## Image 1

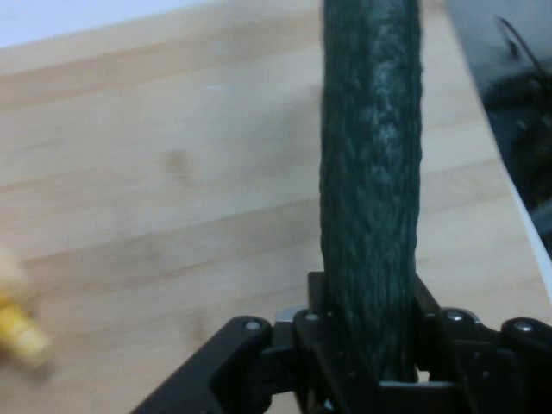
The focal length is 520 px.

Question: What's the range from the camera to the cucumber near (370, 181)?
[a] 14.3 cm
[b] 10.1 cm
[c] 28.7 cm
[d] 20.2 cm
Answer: a

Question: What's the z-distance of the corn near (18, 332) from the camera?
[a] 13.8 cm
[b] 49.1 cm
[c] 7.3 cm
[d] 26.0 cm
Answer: d

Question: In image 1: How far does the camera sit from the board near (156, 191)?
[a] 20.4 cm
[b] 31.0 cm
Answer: b

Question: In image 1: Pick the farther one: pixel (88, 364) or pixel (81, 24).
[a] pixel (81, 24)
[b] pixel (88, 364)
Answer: a

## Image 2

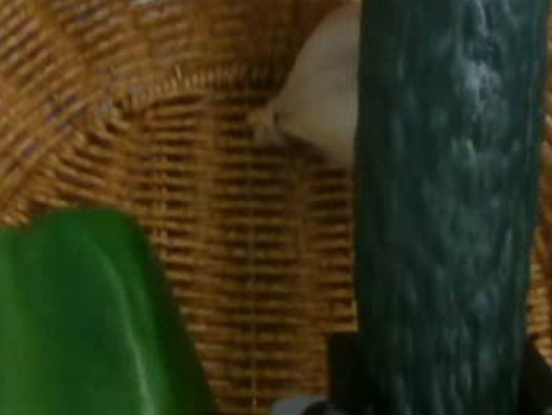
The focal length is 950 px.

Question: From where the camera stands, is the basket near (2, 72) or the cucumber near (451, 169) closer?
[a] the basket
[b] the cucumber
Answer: b

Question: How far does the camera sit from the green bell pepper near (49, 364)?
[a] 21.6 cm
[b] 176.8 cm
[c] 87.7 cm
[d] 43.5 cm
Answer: a

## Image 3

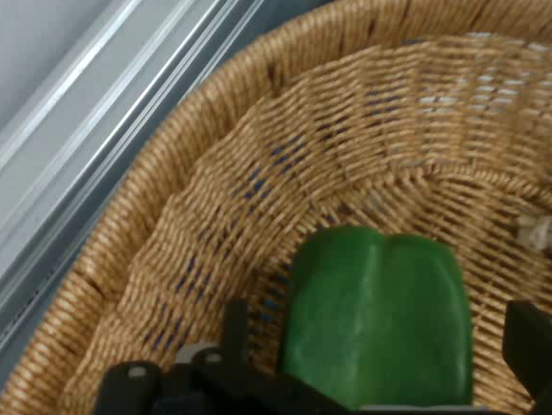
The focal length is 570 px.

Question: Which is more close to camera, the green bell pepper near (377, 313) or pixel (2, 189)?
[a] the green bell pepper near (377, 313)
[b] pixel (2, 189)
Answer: a

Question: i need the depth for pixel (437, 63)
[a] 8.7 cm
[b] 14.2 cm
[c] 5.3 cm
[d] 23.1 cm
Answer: d

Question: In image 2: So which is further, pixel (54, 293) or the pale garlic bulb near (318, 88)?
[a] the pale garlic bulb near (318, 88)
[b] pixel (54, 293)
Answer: a

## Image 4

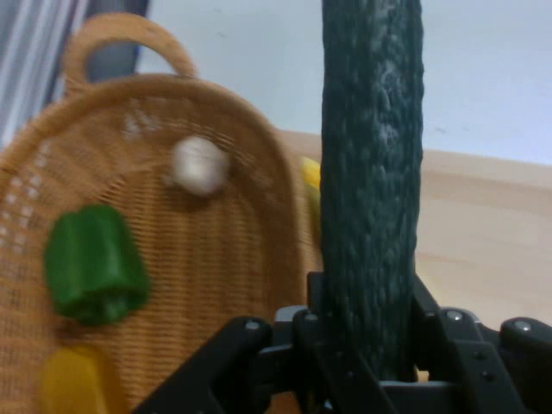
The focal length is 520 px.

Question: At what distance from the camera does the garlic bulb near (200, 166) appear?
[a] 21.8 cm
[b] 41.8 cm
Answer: b

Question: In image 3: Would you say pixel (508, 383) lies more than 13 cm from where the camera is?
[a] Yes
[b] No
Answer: a

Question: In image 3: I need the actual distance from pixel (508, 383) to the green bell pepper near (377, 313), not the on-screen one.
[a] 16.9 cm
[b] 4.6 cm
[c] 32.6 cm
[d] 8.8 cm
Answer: d

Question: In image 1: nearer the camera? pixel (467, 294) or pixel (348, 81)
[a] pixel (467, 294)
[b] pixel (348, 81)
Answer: b

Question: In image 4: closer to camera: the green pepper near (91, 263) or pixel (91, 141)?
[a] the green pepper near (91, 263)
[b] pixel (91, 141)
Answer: a

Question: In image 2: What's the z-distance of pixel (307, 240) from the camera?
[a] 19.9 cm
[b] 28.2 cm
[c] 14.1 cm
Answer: b

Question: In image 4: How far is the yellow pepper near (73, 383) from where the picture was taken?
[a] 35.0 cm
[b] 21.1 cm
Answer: a

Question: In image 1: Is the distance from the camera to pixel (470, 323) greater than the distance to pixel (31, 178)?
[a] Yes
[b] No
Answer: b

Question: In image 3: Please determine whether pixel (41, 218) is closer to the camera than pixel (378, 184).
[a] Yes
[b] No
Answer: b

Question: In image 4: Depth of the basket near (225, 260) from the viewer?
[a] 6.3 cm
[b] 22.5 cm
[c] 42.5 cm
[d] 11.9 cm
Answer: c

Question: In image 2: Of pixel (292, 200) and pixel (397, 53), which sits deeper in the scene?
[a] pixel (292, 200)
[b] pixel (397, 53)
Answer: a

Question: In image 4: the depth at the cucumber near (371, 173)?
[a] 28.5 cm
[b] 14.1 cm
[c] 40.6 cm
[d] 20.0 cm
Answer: b

